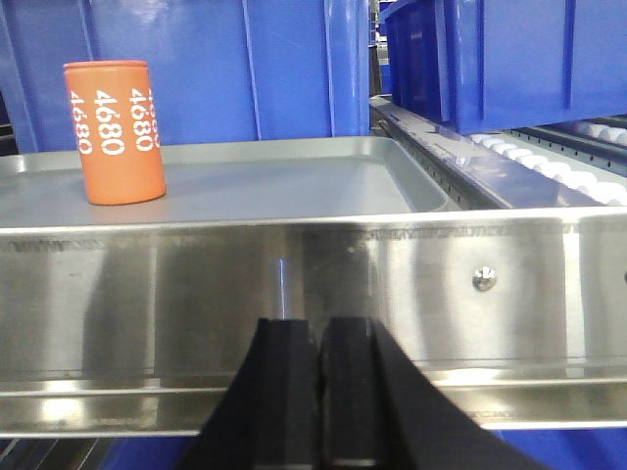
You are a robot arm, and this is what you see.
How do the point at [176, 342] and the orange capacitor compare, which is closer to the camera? point at [176, 342]
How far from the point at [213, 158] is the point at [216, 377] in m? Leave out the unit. 0.258
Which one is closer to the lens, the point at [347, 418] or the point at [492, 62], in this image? point at [347, 418]
